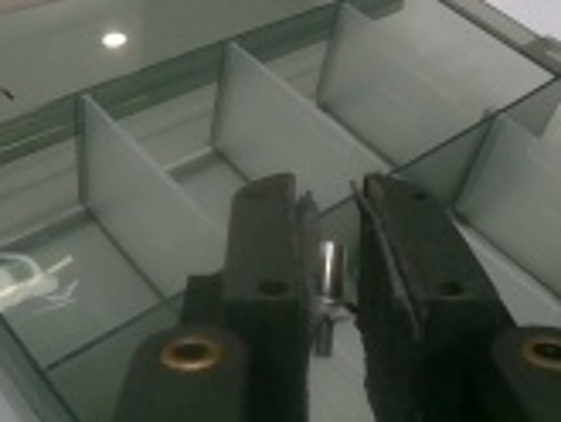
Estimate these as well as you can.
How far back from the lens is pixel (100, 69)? Around 254 mm.
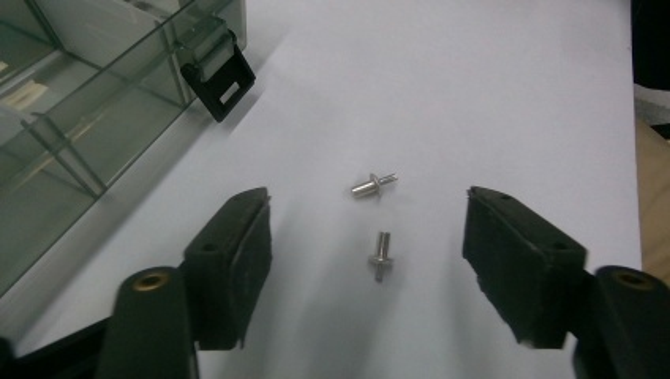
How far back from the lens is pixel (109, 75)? Around 96 mm.
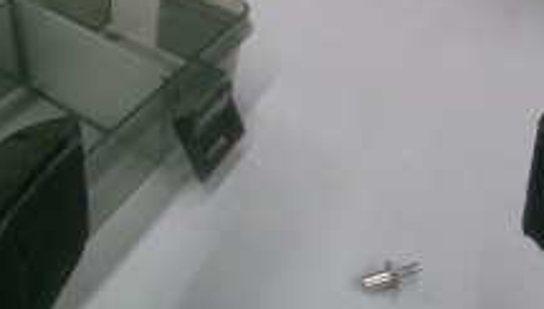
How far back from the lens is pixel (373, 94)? Around 239 mm.
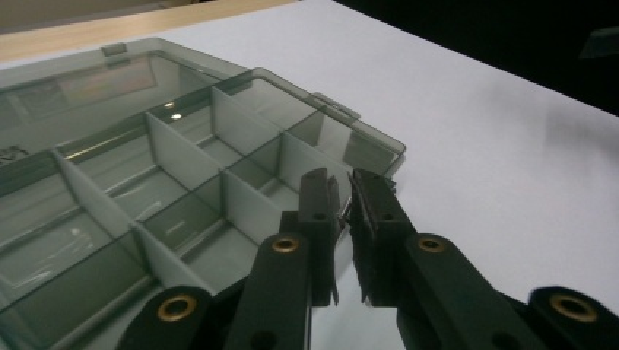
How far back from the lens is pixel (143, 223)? Around 129 mm.
